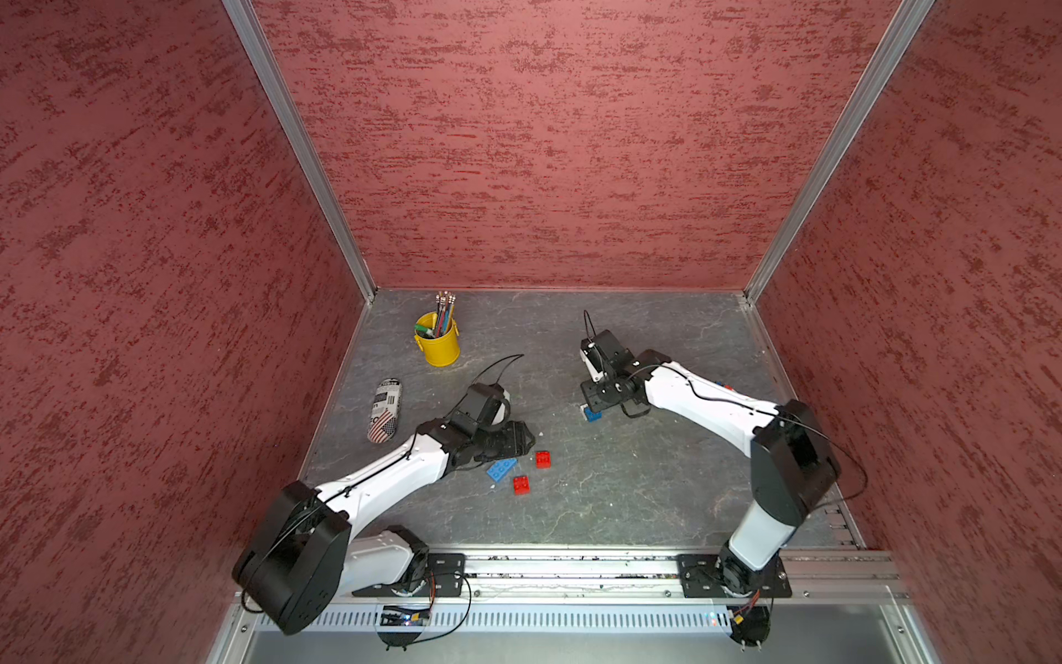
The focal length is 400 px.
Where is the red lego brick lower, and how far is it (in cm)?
(521, 486), 85.0 cm
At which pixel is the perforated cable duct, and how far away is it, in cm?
(462, 621), 70.1 cm
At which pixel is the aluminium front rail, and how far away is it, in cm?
(853, 574), 77.2 cm
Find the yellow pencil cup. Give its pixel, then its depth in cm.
(443, 351), 102.5 cm
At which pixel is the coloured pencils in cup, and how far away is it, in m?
(446, 301), 0.970 m
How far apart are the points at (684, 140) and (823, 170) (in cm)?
35.2
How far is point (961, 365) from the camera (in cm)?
64.7
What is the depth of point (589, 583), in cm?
75.1
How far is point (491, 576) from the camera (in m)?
0.768
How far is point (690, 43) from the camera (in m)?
0.758
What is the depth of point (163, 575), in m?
0.593
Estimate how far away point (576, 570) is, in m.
0.773
